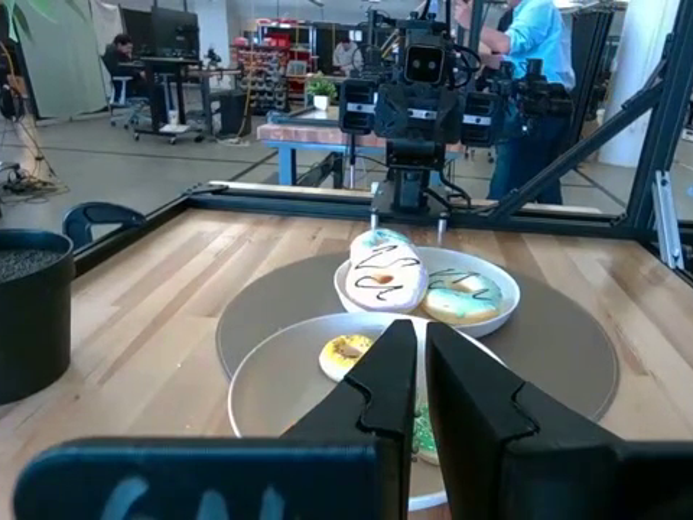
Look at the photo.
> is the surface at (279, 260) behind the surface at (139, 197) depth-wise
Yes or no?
no
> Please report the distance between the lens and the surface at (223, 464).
roughly 3.5 centimetres
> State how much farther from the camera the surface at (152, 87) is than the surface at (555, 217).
roughly 383.8 centimetres
